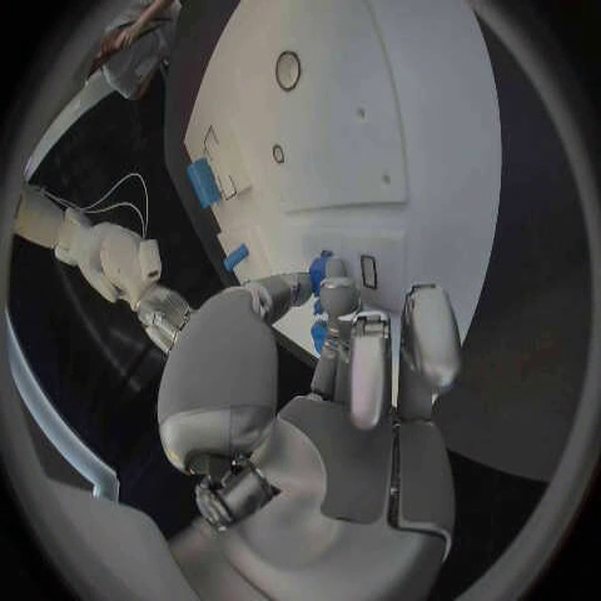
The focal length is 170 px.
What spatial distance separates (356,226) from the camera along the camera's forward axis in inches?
4.29

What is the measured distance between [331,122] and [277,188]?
74 millimetres

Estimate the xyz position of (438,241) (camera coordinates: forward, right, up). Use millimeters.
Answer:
(76, 78, 28)

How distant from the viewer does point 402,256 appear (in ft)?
0.315

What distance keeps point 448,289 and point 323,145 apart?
0.109 metres

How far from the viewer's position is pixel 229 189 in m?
0.165

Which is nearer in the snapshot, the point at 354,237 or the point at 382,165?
the point at 382,165

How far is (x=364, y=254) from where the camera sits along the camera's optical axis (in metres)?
0.115

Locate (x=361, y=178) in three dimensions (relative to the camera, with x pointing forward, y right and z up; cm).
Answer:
(8.5, 3.4, 5.7)

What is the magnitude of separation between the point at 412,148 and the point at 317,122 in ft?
0.185

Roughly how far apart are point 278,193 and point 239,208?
0.098 metres

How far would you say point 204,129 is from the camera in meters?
0.159

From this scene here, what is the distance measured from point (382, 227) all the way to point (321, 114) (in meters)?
0.067

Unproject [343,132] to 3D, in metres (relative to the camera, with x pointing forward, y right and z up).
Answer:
(0.075, 0.023, 0.076)

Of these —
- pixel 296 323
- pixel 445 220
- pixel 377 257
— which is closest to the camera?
pixel 445 220

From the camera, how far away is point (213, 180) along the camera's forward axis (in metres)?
0.212

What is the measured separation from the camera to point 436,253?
81 mm

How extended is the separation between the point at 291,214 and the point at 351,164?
0.251ft

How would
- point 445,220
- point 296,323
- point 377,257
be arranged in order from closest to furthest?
point 445,220 < point 377,257 < point 296,323

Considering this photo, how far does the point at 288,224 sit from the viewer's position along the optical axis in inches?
6.27

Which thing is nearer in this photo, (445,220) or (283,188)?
(445,220)

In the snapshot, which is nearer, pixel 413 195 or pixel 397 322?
pixel 413 195

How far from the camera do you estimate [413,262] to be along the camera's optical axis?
3.74 inches
